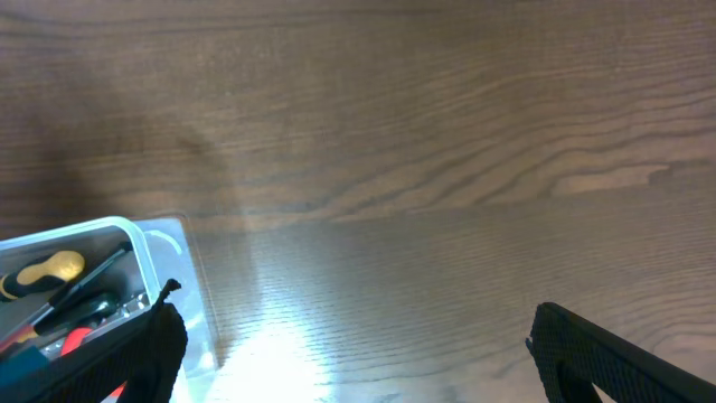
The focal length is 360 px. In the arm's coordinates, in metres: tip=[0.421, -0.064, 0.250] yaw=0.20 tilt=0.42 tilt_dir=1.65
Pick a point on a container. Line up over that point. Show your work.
Container: at (160, 261)
Spot straight below the gripper: (342, 232)
Gap right in the image ≈ -0.176 m
Gap up in the image ≈ -0.028 m
Image right, in the arm's axes = (cos(yaw), sin(yaw)) = (cos(0.20), sin(0.20)) = (0.980, 0.199)
Image up, in the arm's axes = (-sin(yaw), cos(yaw)) = (-0.199, 0.980)
Move = gap right × image right + gap up × image up = -0.176 × (0.980, 0.199) + (-0.028) × (-0.199, 0.980) = (-0.167, -0.062) m
Goal = tip + move = (0.421, -0.064) + (-0.167, -0.062) = (0.254, -0.126) m
Distance to move = √((-0.167)² + (-0.062)²) = 0.178 m
Lined up before the move (within 0.02 m)? 0.178 ≥ 0.02, so no
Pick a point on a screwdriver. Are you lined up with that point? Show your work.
Screwdriver: at (48, 273)
Spot straight below the gripper: (342, 232)
Gap right in the image ≈ -0.258 m
Gap up in the image ≈ -0.032 m
Image right, in the arm's axes = (cos(yaw), sin(yaw)) = (cos(0.20), sin(0.20)) = (0.980, 0.199)
Image up, in the arm's axes = (-sin(yaw), cos(yaw)) = (-0.199, 0.980)
Move = gap right × image right + gap up × image up = -0.258 × (0.980, 0.199) + (-0.032) × (-0.199, 0.980) = (-0.246, -0.083) m
Goal = tip + move = (0.421, -0.064) + (-0.246, -0.083) = (0.175, -0.147) m
Distance to move = √((-0.246)² + (-0.083)²) = 0.260 m
Lined up (within 0.02 m)? 0.260 ≥ 0.02, so no
